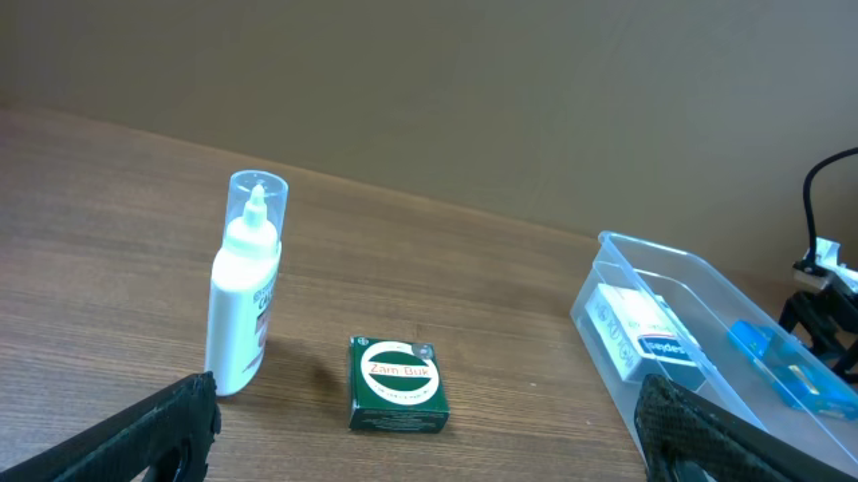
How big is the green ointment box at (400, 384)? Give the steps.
Physical span ≈ 6.2 cm
Opposite edges: (350, 384), (441, 384)
Span in pixels = 441 - 350 = 91 px
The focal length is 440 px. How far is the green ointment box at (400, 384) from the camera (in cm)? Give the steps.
Distance from the camera = focal length × physical span / span in pixels = 440 × 6.2 / 91 = 30.0 cm
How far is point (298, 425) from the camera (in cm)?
27.2
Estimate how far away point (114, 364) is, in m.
0.269
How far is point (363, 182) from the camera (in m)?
0.620
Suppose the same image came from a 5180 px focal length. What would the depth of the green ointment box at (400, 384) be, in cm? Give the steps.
Distance from the camera = focal length × physical span / span in pixels = 5180 × 6.2 / 91 = 352.9 cm
